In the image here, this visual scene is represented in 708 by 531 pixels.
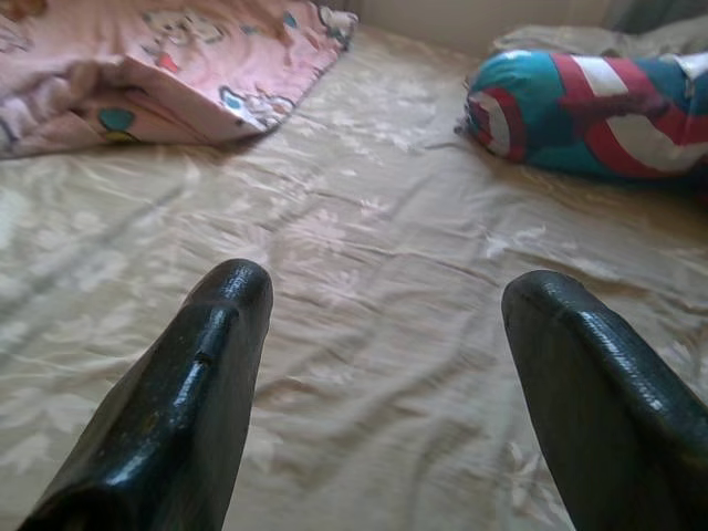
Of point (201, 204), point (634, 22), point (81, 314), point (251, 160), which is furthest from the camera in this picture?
point (634, 22)

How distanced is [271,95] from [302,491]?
689mm

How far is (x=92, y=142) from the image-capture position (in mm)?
613

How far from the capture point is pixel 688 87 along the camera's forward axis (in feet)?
2.45

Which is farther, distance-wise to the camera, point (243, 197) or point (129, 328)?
point (243, 197)

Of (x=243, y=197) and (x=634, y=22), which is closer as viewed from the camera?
(x=243, y=197)

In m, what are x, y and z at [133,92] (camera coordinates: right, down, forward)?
(-0.311, -0.243, 0.628)

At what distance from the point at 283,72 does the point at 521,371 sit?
928mm

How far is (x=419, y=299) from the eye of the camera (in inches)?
21.49

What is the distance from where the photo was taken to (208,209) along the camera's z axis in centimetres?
58.3

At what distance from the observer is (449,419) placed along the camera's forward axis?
0.43m

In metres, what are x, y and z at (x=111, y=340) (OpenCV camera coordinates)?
(-0.229, 0.073, 0.419)

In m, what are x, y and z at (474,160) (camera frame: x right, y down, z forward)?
(0.226, -0.192, 0.830)

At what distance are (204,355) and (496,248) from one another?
63.5cm

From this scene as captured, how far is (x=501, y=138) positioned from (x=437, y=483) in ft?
2.11

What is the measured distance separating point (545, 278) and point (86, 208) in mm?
573

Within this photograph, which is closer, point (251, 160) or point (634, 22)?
point (251, 160)

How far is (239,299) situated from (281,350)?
380 millimetres

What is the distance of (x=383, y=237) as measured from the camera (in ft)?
2.03

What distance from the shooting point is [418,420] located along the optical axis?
422 millimetres

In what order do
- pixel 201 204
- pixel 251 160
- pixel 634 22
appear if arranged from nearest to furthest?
pixel 201 204 < pixel 251 160 < pixel 634 22

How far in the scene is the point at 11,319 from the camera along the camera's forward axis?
0.41 metres

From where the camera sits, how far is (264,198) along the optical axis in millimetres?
628
